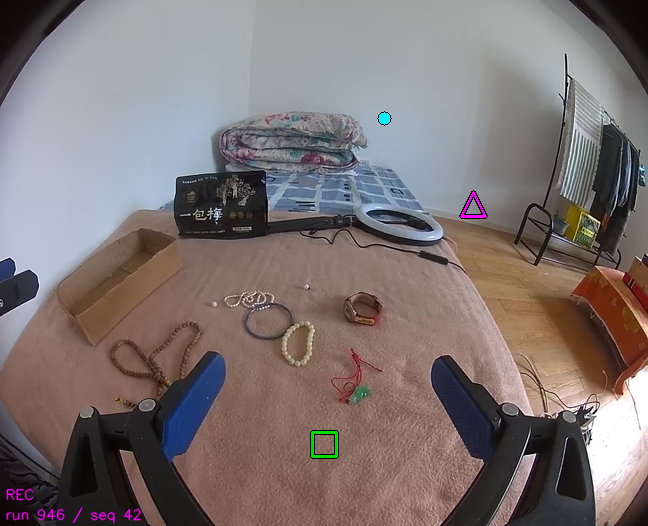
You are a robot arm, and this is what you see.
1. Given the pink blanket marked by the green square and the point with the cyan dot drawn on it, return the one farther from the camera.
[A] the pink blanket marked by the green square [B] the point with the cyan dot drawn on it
[B]
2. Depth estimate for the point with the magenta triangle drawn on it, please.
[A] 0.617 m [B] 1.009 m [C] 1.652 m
[C]
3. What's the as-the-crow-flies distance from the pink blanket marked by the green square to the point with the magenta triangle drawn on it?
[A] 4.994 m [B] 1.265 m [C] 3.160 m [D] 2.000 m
[D]
